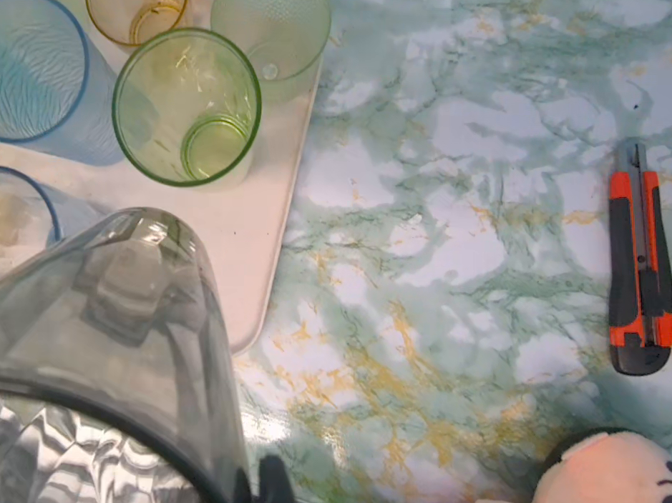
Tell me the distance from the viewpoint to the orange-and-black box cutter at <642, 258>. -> 41.9cm
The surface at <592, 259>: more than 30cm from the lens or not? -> yes
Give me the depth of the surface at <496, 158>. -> 41.7cm
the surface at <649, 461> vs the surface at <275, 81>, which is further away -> the surface at <649, 461>
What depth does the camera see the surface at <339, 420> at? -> 40.2cm
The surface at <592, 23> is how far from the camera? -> 42.6cm
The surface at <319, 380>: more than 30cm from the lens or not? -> yes
